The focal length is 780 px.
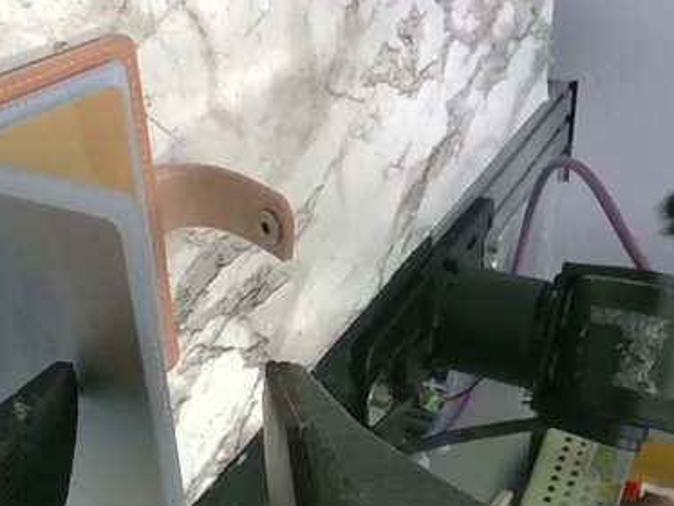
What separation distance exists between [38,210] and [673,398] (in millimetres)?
348

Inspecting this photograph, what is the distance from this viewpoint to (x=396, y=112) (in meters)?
0.39

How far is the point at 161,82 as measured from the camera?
0.22 meters

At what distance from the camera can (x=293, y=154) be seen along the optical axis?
304mm

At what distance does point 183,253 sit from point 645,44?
528mm

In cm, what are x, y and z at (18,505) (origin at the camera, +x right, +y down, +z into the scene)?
(-4.0, 3.2, 9.4)

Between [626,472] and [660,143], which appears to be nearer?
[660,143]

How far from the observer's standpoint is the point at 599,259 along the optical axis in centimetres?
76.0

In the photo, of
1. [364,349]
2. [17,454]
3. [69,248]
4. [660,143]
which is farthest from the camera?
[660,143]

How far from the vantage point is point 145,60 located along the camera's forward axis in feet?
0.71

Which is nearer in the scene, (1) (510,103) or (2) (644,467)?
(1) (510,103)

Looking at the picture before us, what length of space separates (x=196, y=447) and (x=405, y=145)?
0.649 ft

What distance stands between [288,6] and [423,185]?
7.21 inches

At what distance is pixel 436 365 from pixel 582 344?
96 millimetres

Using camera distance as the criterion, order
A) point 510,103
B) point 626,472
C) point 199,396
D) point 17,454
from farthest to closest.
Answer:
point 626,472 > point 510,103 > point 199,396 > point 17,454

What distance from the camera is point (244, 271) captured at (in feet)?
0.94

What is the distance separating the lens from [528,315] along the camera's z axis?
43.7cm

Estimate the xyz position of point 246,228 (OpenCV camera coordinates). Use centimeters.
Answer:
(-2.6, -0.7, 22.3)

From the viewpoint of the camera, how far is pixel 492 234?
562mm

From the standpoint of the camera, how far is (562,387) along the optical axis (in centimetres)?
41.5

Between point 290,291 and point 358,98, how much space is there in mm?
90

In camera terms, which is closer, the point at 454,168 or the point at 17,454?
the point at 17,454

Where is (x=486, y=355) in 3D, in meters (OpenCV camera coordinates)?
(0.080, 0.056, 0.448)
